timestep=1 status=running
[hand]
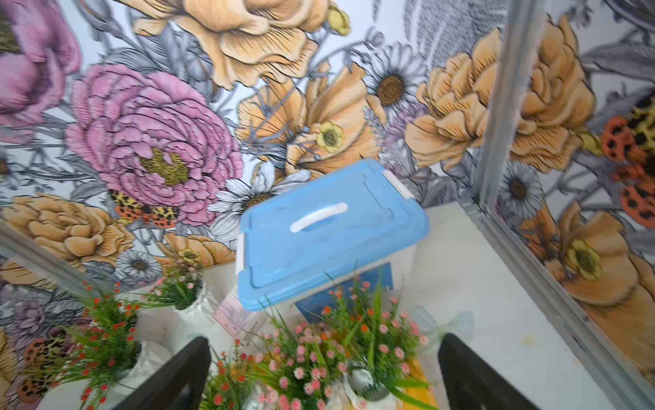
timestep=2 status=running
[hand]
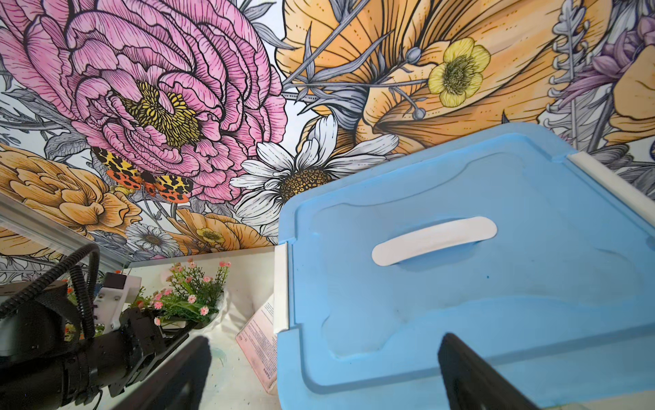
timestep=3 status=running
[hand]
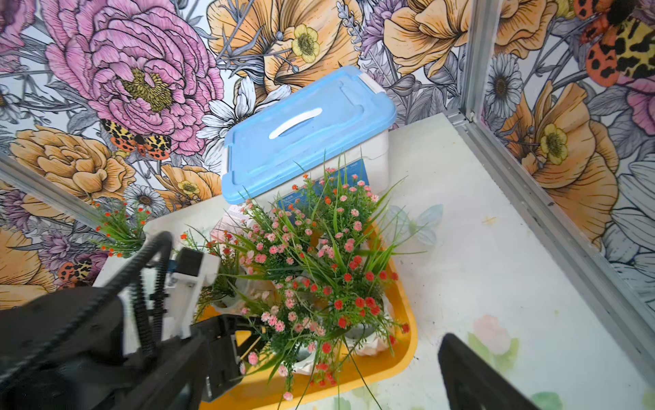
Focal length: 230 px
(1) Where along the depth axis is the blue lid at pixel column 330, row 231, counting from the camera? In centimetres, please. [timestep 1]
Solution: ~39.0 cm.
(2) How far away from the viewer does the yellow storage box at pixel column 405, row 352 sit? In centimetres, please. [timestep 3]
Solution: ~27.0 cm.
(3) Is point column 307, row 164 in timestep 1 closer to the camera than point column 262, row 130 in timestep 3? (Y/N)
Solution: N.
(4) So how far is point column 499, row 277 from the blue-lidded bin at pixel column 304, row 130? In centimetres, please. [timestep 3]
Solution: ~37.6 cm.
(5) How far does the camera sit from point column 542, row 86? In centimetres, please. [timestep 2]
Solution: ~26.5 cm.
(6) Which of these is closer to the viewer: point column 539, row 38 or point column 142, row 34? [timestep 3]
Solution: Point column 539, row 38.
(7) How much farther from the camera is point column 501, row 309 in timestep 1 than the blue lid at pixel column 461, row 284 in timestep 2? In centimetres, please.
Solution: 21.6 cm.
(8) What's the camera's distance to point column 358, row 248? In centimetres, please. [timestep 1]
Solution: ~35.4 cm.
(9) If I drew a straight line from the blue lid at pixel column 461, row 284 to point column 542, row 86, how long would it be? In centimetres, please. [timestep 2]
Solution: ~24.9 cm.
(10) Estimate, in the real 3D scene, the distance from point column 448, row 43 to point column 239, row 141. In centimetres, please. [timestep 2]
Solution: ~28.7 cm.
